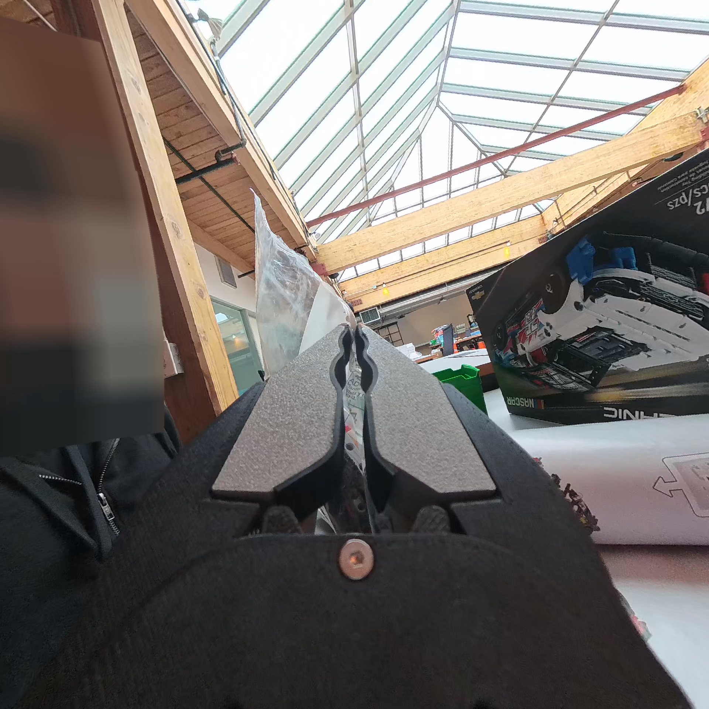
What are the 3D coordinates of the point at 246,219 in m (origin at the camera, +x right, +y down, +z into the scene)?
(-1.568, -1.953, 4.317)

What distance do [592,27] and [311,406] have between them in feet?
24.236

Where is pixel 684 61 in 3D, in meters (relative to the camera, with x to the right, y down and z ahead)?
(5.248, -4.655, 4.731)

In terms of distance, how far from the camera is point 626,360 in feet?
1.114

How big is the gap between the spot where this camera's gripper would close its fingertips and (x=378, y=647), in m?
0.125

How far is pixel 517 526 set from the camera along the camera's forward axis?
0.058 meters

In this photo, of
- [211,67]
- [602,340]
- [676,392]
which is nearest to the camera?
[676,392]

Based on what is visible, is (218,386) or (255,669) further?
(218,386)

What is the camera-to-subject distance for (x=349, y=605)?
1.75 inches

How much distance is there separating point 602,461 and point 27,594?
0.444 m

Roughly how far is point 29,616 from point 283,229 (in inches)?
205.40

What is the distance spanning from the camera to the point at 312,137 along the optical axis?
484.4 cm

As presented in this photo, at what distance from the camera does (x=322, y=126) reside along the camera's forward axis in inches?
188.93

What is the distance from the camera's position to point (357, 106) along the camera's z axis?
4998 millimetres

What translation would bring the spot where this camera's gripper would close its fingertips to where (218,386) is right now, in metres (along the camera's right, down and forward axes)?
(-0.466, 0.125, 0.867)

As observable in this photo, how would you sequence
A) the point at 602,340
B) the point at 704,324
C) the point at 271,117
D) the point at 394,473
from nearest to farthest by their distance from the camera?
1. the point at 394,473
2. the point at 704,324
3. the point at 602,340
4. the point at 271,117

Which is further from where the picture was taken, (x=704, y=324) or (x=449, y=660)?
(x=704, y=324)

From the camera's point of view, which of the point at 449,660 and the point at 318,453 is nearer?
the point at 449,660

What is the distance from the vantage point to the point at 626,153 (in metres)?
4.898

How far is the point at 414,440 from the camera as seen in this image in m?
0.076

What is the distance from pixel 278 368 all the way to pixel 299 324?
2.7 cm

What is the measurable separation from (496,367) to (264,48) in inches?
177.34

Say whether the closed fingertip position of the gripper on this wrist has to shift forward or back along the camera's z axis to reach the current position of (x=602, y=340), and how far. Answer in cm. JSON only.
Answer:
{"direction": "forward", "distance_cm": 20.6}

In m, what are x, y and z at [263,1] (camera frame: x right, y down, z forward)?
(-0.874, -3.392, 2.857)

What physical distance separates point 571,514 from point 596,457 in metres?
0.204

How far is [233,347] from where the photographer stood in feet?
14.233

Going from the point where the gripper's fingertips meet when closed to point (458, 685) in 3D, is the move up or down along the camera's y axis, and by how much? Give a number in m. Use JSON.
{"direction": "down", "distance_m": 0.056}
